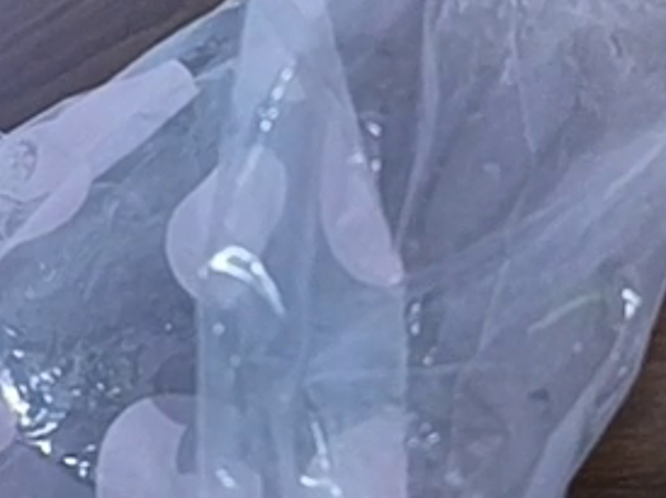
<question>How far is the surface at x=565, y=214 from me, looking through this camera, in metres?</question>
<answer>0.140 m.</answer>
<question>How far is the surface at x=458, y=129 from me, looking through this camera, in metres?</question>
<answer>0.154 m.</answer>
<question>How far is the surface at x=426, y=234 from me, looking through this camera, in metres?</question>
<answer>0.146 m.</answer>
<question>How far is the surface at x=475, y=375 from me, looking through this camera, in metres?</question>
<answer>0.129 m.</answer>
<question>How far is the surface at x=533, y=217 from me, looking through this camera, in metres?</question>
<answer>0.142 m.</answer>
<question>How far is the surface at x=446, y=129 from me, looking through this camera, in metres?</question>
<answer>0.155 m.</answer>
